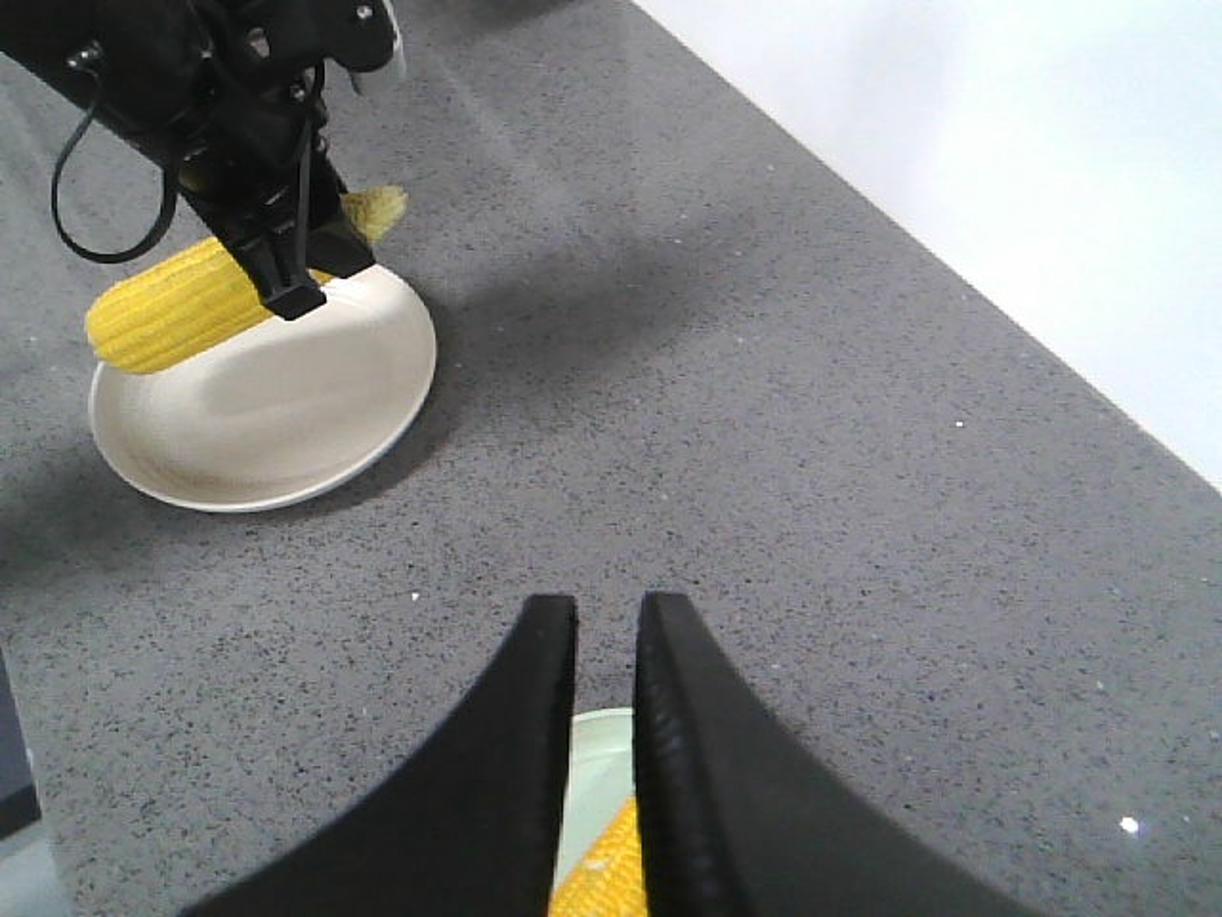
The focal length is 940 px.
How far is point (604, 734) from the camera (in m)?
0.418
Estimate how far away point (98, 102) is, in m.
0.341
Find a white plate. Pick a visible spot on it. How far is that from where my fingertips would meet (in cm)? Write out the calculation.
Where the fingertips would meet: at (609, 664), depth ~ 12.0 cm
White plate: at (281, 411), depth ~ 54.7 cm
Forward = object depth - fingertip depth = 54.7 - 12.0 = 42.7 cm
Right of the fingertips ~ -18.9 cm
Down from the fingertips ~ -4.0 cm
Distance = sqrt(forward**2 + right**2 + down**2) = sqrt(42.7**2 + (-18.9)**2 + (-4.0)**2) = 46.9 cm
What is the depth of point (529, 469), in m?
0.531
